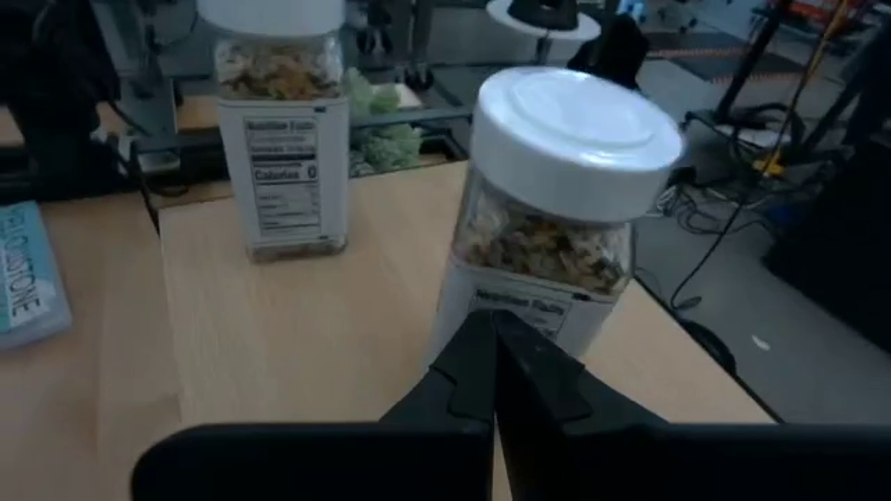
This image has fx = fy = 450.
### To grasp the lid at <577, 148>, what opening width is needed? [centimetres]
4.1 cm

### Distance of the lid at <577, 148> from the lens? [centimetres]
8.8 cm

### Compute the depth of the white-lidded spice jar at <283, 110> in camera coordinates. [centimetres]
14.7 cm

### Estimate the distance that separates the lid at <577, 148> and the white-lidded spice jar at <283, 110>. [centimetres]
10.2 cm

